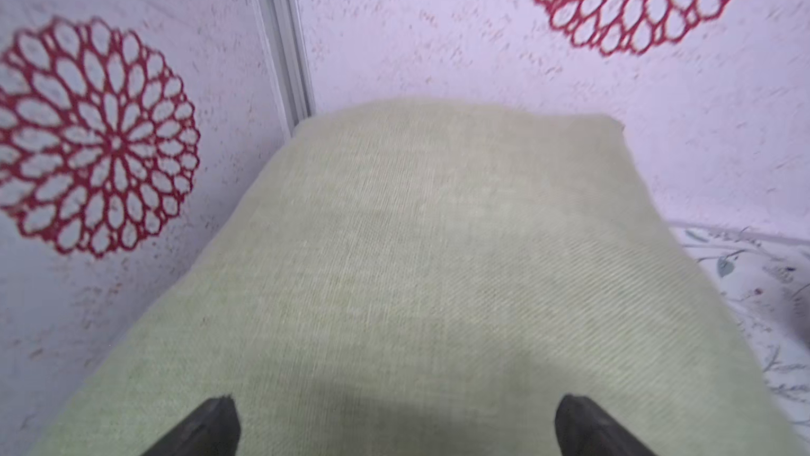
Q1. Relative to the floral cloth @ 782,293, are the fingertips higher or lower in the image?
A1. The fingertips are lower in the image.

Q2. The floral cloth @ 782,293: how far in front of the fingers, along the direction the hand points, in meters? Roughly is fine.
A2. 0.20 m along the approach axis.

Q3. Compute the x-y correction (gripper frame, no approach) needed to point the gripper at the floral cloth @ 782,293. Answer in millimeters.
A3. Shift 352 mm to the right and 123 mm down.

